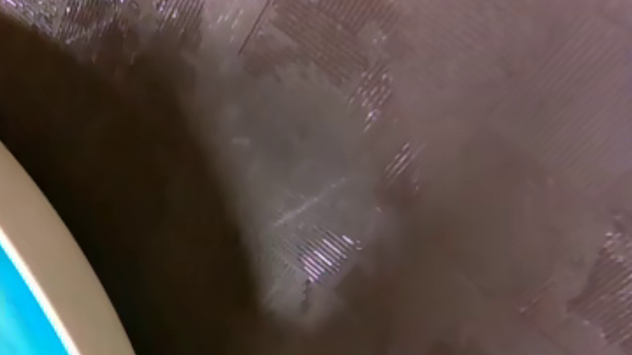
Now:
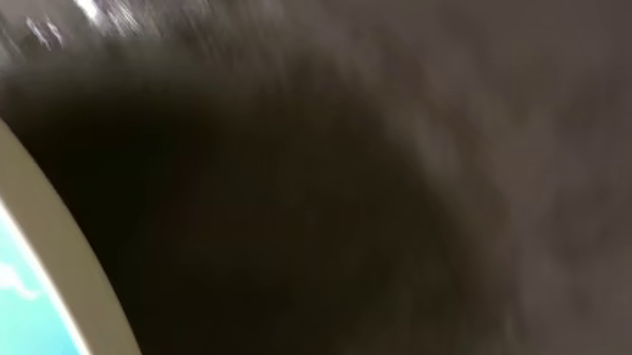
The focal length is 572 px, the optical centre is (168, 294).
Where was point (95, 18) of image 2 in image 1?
out of view
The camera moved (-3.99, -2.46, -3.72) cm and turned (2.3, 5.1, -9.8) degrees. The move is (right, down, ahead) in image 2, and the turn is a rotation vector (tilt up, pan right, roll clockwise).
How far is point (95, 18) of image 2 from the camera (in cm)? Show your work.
Same point in image 1: out of view, so can't triangulate
Depth ≈ 12.3 cm
